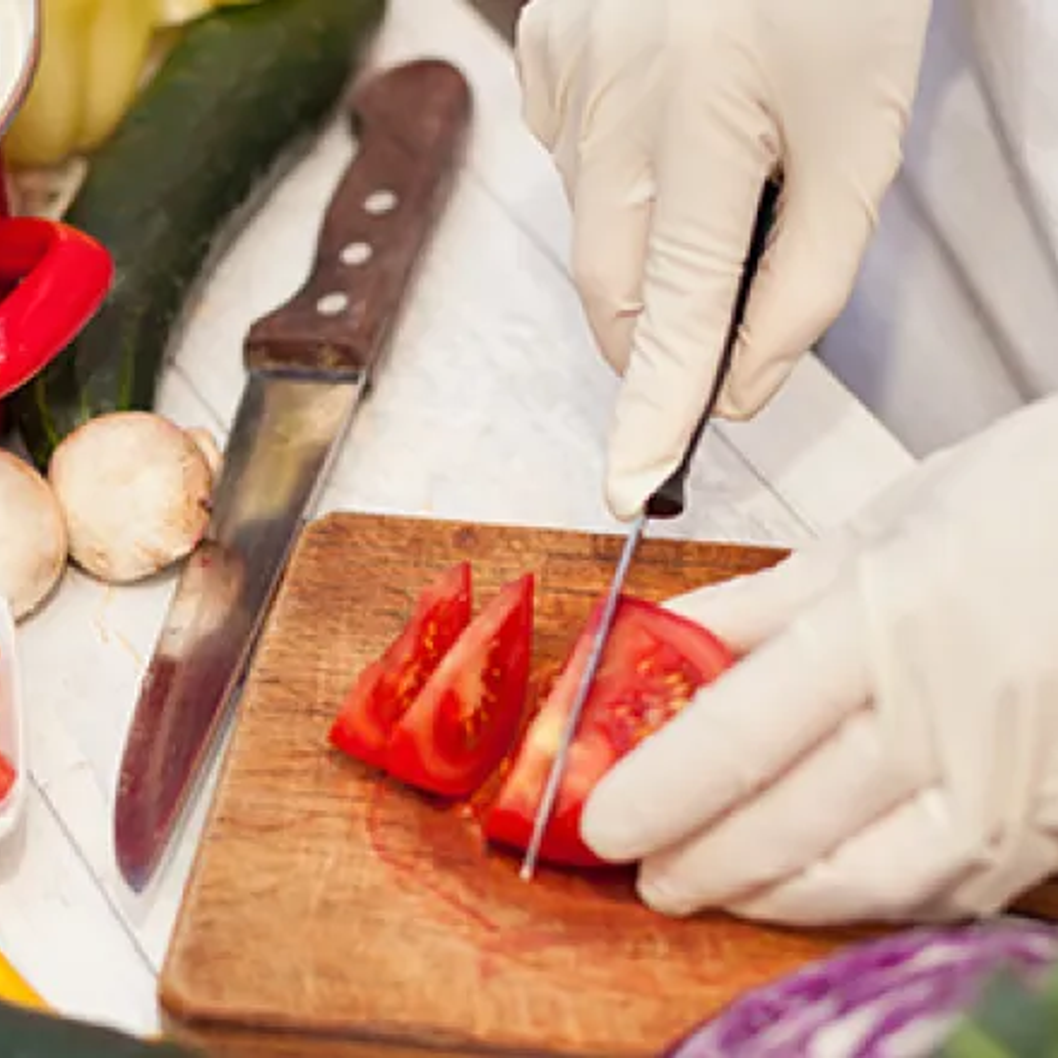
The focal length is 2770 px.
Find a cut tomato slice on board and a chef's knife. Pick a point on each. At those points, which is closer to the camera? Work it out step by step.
Cut tomato slice on board: pixel (604, 727), depth ~ 71.9 cm
Chef's knife: pixel (289, 436), depth ~ 85.2 cm
Comparison: 71.9 < 85.2
Closer: cut tomato slice on board
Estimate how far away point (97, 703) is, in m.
0.815
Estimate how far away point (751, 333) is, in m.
0.795
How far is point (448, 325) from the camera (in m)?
0.930
